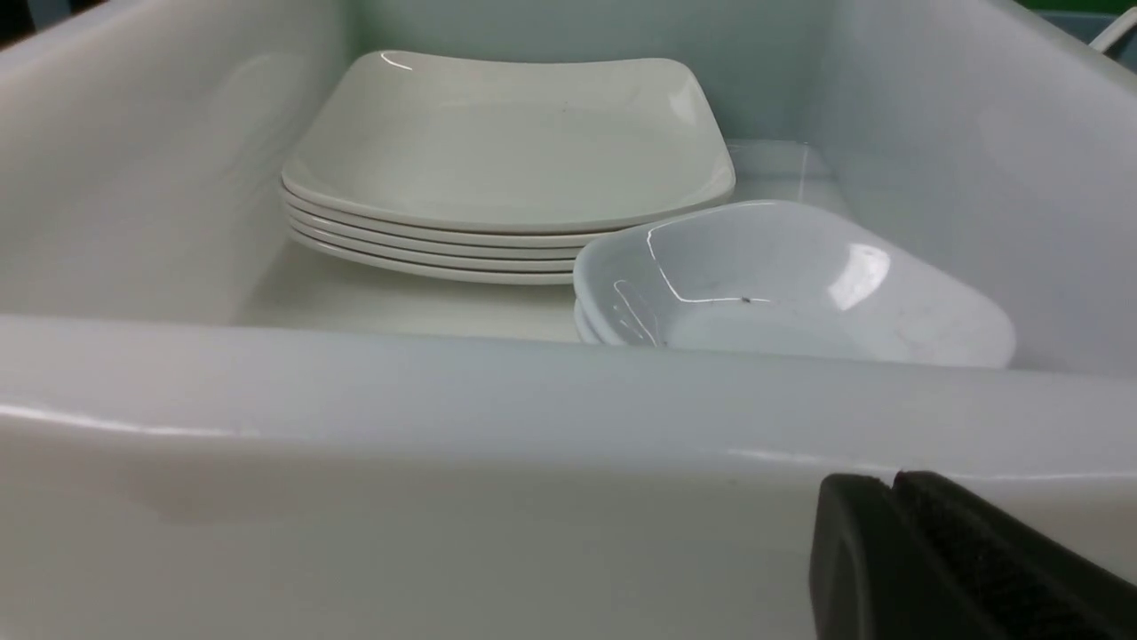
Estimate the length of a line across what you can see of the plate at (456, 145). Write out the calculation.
Physical size ≈ 23.7 cm
Edge pixels: (303, 138), (726, 150)
Apparent size = √((726 − 303)² + (150 − 138)²) = 423 px
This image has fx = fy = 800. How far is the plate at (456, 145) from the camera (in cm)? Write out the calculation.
Distance = focal length × physical size ÷ apparent size = 800 × 23.7 ÷ 423 = 44.8 cm
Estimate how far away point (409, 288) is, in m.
0.42
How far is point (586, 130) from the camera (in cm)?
50.3
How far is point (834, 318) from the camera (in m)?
0.28
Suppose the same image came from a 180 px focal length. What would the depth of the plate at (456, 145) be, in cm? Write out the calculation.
Distance = focal length × physical size ÷ apparent size = 180 × 23.7 ÷ 423 = 10.1 cm
